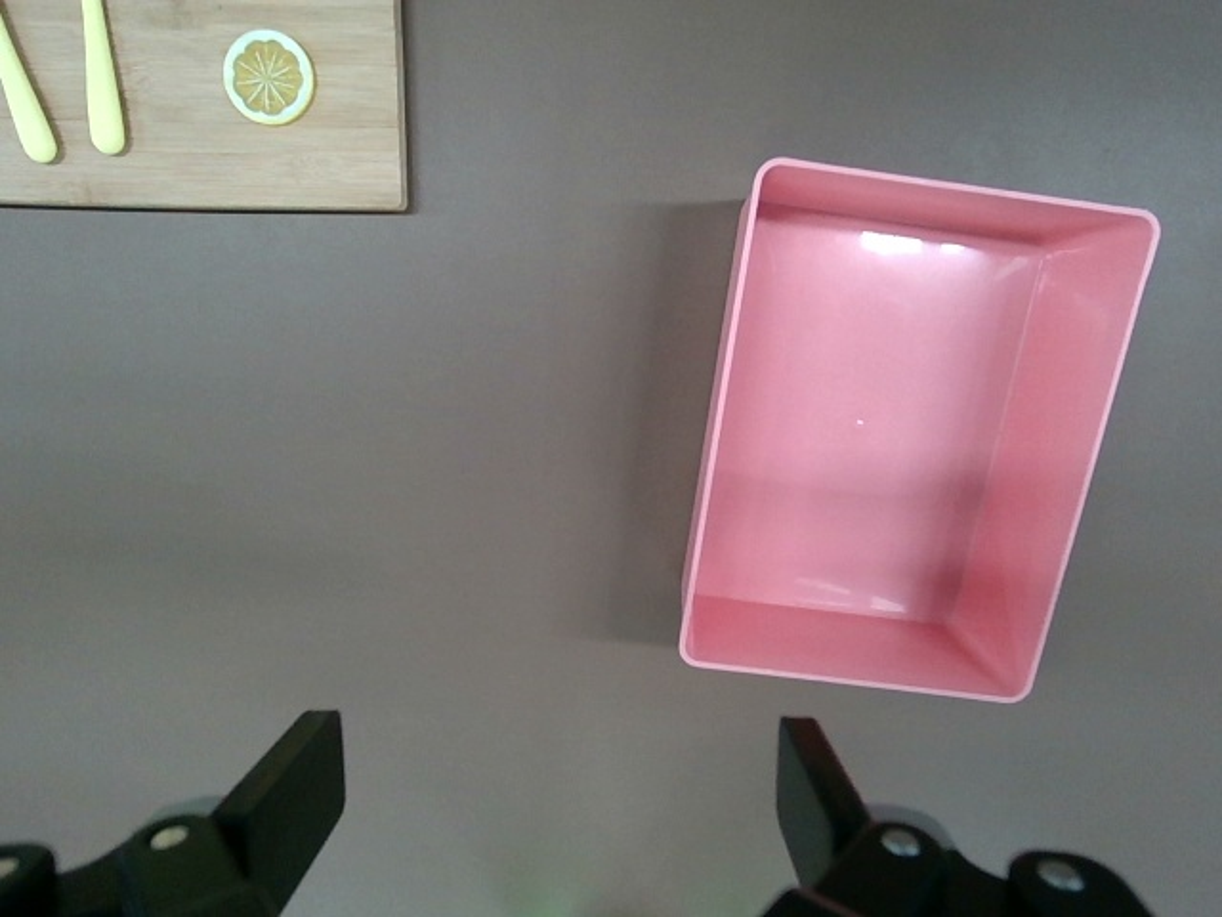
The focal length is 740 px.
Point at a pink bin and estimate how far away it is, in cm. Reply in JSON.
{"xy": [927, 333], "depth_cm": 54.0}
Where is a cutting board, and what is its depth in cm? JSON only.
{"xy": [197, 157], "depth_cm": 50.3}
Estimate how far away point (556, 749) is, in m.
0.62
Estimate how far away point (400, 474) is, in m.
0.57
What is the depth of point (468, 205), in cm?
52.3
